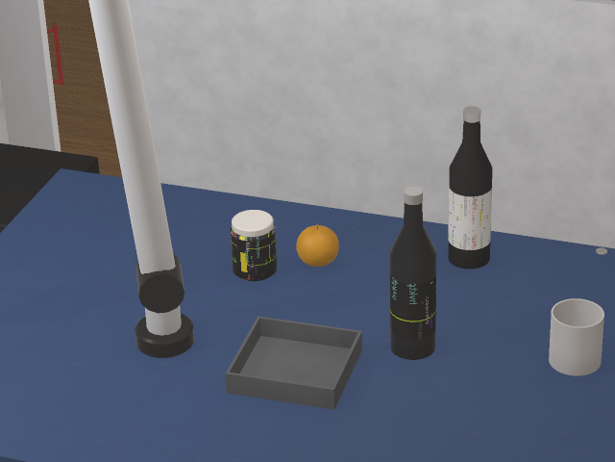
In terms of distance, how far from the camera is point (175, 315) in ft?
9.553

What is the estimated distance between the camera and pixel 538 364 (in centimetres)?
287.6

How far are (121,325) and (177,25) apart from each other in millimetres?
872

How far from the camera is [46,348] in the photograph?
2957 millimetres

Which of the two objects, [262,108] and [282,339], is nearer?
[282,339]

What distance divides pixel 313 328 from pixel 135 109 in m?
0.502

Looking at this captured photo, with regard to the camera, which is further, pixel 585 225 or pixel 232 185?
pixel 232 185

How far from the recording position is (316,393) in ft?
9.118

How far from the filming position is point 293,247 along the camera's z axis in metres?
3.214

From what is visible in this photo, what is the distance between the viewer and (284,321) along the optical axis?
2.936 m

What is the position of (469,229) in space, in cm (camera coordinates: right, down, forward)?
(28.8, -0.3, 309.1)

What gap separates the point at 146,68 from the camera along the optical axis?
372.6 centimetres

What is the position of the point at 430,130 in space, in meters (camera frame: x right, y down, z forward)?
(0.254, -0.206, 3.575)

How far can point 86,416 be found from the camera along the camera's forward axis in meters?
2.791

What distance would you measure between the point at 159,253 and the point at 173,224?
1.518 feet

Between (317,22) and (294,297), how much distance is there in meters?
0.714
